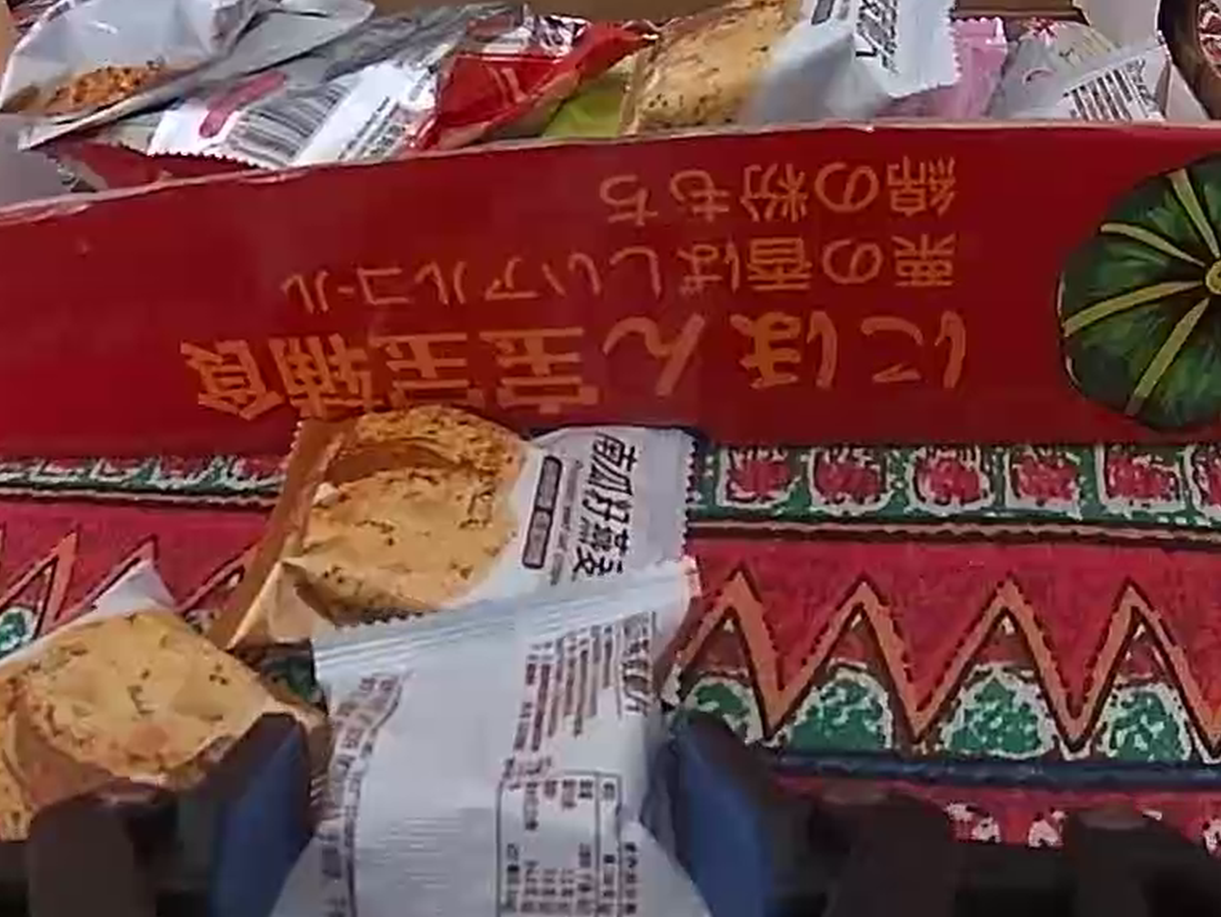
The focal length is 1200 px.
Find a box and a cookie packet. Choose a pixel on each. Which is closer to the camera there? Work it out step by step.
Box: pixel (1188, 278), depth: about 17.5 cm
Cookie packet: pixel (422, 508), depth: about 20.6 cm
Compare the depths: 17.5 < 20.6
Closer to the camera: box
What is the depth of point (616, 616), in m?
0.150
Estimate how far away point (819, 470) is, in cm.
21.8
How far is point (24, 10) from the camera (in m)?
0.663
